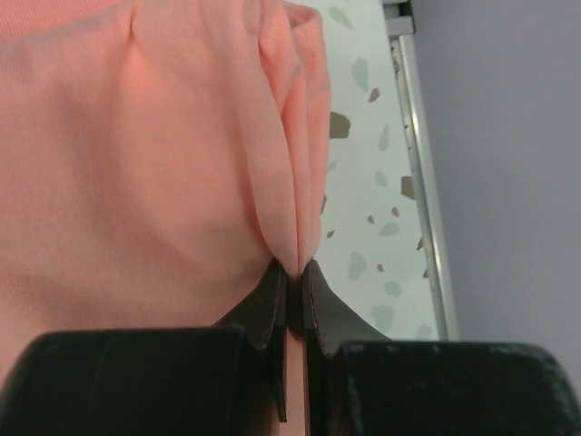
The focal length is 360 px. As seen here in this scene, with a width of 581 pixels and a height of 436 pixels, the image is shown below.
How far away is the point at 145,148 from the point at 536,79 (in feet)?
0.637

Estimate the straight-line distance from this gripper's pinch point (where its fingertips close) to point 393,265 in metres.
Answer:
0.087

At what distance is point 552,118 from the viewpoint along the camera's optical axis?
0.184 meters

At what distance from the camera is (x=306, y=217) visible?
0.136m

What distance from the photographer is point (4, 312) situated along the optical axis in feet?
0.355

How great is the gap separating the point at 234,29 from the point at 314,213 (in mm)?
71

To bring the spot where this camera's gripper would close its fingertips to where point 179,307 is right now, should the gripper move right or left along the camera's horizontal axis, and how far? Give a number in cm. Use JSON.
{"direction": "left", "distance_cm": 4.3}

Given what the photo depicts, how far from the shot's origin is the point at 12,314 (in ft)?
0.357

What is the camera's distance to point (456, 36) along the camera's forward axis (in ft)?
0.706

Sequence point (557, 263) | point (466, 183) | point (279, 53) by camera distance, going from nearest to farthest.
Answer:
point (279, 53)
point (557, 263)
point (466, 183)

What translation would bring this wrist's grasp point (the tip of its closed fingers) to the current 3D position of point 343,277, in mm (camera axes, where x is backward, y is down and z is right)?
(-49, 12, 27)

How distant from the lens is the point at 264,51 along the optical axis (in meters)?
0.122

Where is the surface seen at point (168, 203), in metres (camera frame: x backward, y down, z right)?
(-0.131, -0.008, -0.047)

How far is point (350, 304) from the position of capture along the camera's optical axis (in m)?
0.203

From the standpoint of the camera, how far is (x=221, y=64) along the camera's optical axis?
120 mm

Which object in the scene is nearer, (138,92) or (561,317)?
(138,92)

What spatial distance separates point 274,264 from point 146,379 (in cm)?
10.1

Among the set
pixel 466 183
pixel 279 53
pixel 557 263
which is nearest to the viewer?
pixel 279 53

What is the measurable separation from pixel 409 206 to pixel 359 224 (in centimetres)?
3.8

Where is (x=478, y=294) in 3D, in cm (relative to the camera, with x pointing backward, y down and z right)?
(-25.5, 5.1, 13.0)

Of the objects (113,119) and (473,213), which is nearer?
(113,119)

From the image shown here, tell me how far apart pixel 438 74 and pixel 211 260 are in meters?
0.192

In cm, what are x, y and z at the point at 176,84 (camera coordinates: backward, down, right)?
(-12.6, -4.9, -4.3)

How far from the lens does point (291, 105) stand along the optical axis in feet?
0.417

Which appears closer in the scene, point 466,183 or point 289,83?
point 289,83

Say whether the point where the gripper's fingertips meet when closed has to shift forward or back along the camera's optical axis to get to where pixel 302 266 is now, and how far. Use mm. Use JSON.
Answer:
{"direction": "back", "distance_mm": 23}
